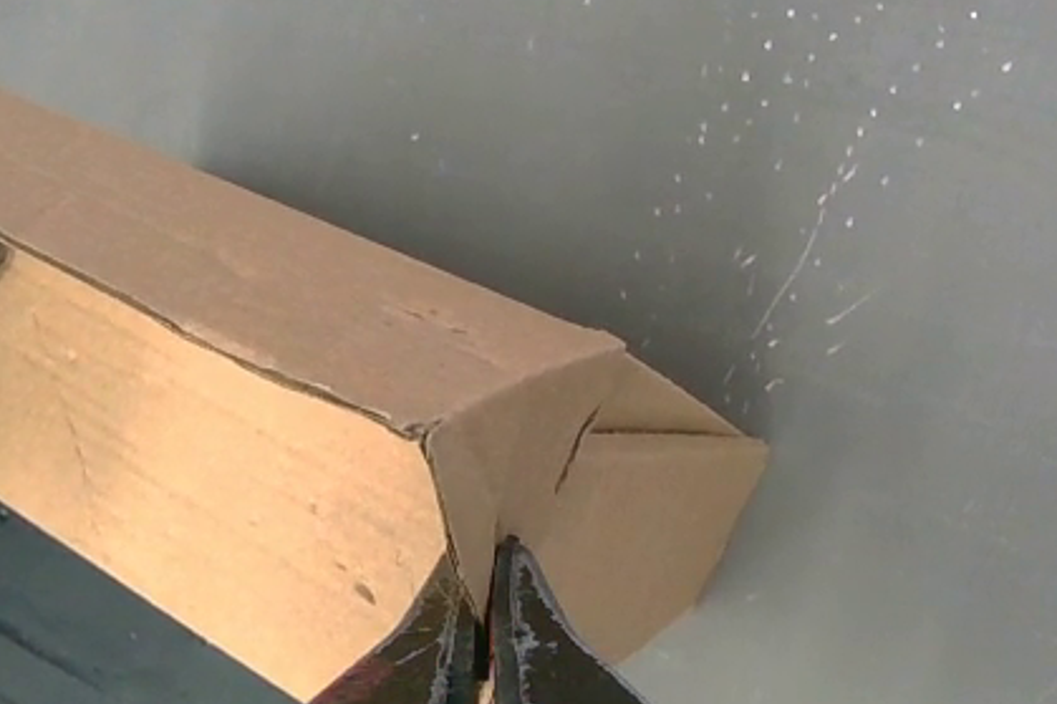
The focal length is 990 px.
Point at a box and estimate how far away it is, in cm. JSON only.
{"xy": [271, 417], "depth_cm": 17.5}
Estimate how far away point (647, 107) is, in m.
0.334
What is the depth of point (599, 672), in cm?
9.6
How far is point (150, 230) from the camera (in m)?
0.166
